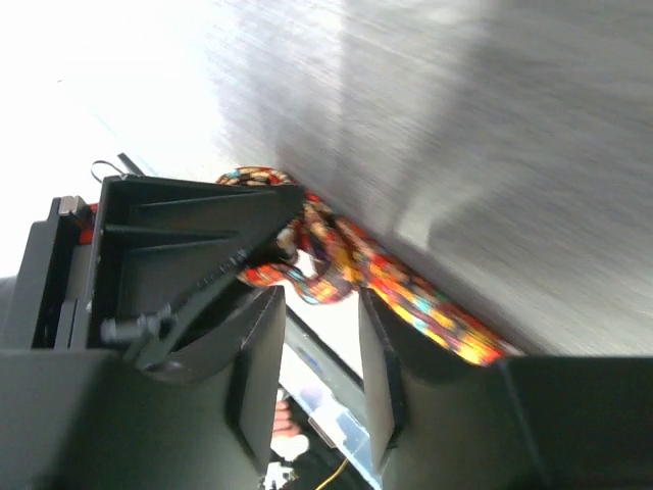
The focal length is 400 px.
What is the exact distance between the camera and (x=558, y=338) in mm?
112

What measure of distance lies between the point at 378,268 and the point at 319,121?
5.8cm

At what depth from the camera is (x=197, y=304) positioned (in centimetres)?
14.7

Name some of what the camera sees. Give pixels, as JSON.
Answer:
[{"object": "tie", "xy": [408, 291]}]

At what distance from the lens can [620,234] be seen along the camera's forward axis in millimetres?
79

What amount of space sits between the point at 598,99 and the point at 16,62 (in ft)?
2.537

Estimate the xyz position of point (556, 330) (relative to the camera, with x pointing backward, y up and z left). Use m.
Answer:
(-0.111, -0.024, -0.064)

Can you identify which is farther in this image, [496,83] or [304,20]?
[304,20]

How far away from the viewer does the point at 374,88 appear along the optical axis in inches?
4.17

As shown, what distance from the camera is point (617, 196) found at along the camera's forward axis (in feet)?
0.245

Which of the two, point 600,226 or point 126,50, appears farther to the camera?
point 126,50

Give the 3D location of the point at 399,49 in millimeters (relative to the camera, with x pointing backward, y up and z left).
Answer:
(-92, 45, -17)

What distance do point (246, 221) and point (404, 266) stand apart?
6.6 centimetres

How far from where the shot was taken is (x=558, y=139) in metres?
0.077

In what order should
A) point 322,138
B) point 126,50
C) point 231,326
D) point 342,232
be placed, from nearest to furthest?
point 231,326 < point 322,138 < point 342,232 < point 126,50

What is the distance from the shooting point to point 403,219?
0.135m

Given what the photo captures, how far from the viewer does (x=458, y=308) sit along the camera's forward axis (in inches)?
5.48

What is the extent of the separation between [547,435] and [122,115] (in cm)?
46.0
